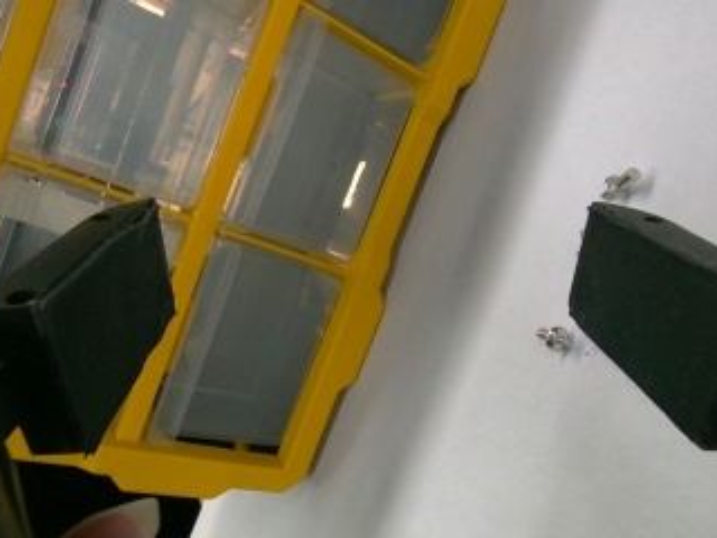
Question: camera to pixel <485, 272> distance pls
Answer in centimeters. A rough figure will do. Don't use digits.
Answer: Twenty-three centimetres.

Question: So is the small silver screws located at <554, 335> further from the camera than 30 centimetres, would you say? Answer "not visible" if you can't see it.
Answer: Nope.

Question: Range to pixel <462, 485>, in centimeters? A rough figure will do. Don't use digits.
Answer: Twenty centimetres.

